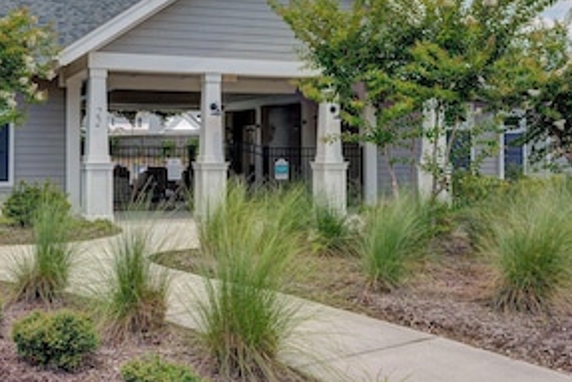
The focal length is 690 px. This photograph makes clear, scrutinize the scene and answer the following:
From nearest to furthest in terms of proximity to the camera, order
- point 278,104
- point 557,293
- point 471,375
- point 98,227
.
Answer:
point 471,375, point 557,293, point 98,227, point 278,104

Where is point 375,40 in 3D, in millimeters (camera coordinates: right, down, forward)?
(1171, -2015, 9326)

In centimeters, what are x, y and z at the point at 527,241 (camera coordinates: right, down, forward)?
(188, 38, 597)

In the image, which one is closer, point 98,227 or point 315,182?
point 98,227

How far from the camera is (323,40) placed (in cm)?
963

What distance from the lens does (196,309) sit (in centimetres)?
426

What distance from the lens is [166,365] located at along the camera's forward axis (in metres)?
3.60

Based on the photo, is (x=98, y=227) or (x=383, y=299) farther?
(x=98, y=227)

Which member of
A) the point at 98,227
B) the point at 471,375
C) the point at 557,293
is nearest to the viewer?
the point at 471,375

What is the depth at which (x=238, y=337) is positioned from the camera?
4.03 metres

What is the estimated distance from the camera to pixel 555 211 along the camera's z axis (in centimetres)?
641

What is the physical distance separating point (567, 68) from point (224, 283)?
10545mm

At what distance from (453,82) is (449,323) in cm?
428

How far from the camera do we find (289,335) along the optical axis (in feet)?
13.8

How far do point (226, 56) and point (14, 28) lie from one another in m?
3.85

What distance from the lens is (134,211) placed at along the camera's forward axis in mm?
5802

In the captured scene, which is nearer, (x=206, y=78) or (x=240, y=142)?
(x=206, y=78)

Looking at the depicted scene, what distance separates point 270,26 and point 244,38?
1.85 feet

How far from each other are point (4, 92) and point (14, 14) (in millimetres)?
1237

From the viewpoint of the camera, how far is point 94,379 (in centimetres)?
403

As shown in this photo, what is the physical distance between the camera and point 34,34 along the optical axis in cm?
1031

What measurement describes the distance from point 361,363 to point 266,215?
1.55 metres

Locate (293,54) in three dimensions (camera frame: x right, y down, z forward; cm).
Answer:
(14, -253, 1270)
